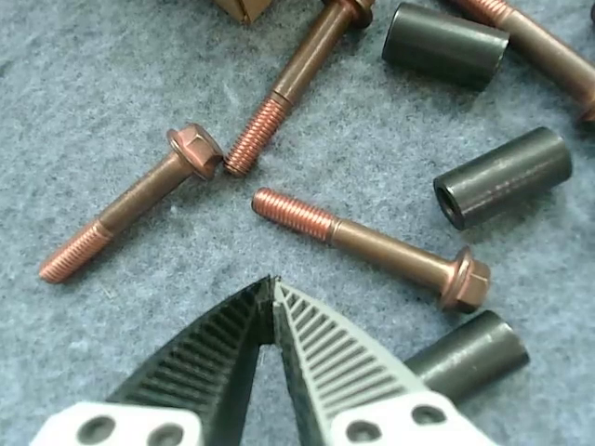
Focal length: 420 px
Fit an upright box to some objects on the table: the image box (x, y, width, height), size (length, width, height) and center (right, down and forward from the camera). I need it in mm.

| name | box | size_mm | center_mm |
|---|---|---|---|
| copper flange bolt | [252, 189, 238, 124] | [74, 17, 16] | [19, 7, 131] |
| black metal cylinder | [433, 127, 140, 103] | [35, 17, 16] | [60, -13, 127] |
| black metal cylinder | [382, 3, 127, 87] | [34, 16, 16] | [45, -54, 133] |
| copper flange bolt | [39, 124, 184, 159] | [76, 16, 18] | [-58, -5, 142] |

